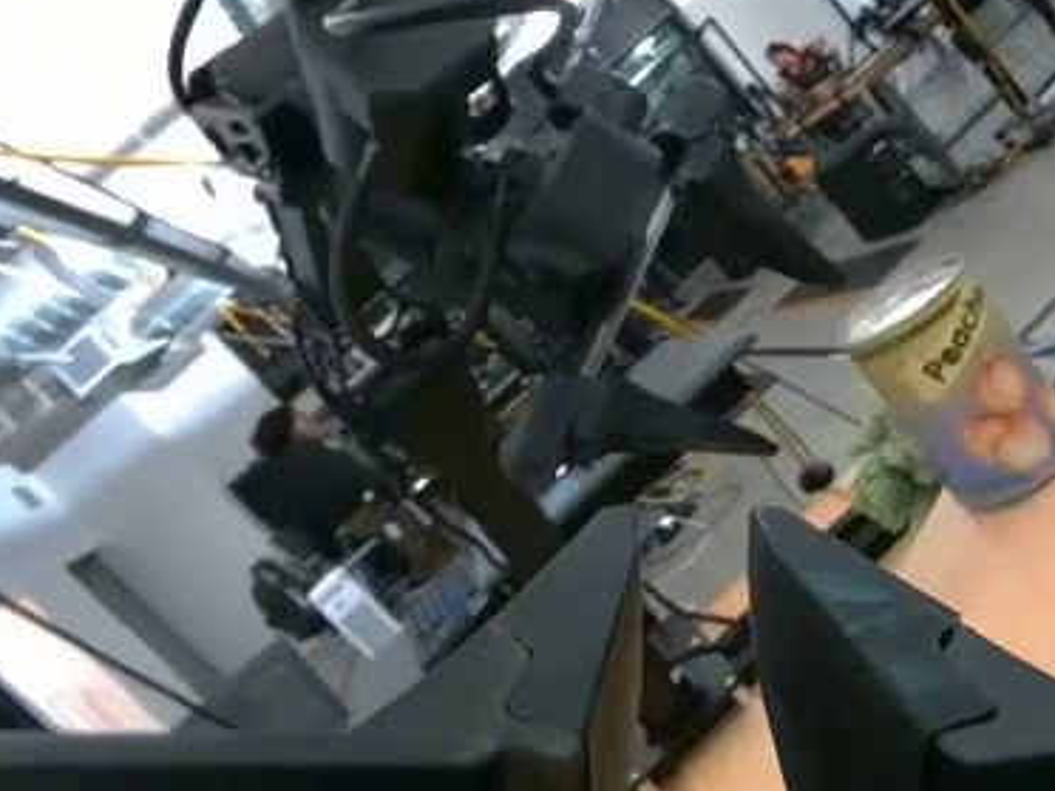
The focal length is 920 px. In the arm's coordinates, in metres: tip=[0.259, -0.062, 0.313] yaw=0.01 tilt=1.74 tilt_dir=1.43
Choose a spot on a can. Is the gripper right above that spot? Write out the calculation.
Can: pixel (974, 404)
Spot straight below the gripper: below the picture
Gap right in the picture ≈ 0.094 m
Gap up in the picture ≈ 0.297 m
Picture right, in the arm's axes = (cos(yaw), sin(yaw)) = (cos(0.01), sin(0.01)) = (1.000, 0.010)
Picture up, in the arm's axes = (-sin(yaw), cos(yaw)) = (-0.010, 1.000)
Move = gap right · picture right + gap up · picture up = 0.094 · (1.000, 0.010) + 0.297 · (-0.010, 1.000) = (0.091, 0.298) m
New position = tip + move = (0.259, -0.062) + (0.091, 0.298) = (0.350, 0.236) m
Distance to move = √(0.091² + 0.298²) = 0.312 m
Lined up (within 0.02 m)? 0.312 ≥ 0.02, so no
